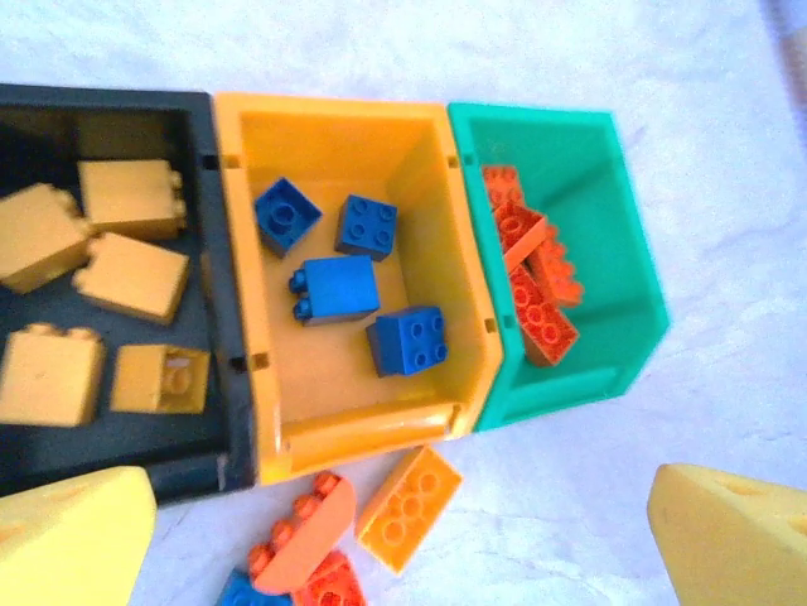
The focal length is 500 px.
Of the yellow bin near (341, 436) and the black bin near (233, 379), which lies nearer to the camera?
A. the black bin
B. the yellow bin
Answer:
A. the black bin
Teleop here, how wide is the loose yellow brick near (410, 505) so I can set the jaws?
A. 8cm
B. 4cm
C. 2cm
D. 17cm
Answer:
B. 4cm
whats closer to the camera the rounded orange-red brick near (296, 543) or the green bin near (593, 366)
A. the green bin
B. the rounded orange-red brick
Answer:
B. the rounded orange-red brick
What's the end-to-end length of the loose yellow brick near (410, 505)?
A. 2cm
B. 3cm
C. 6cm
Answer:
C. 6cm
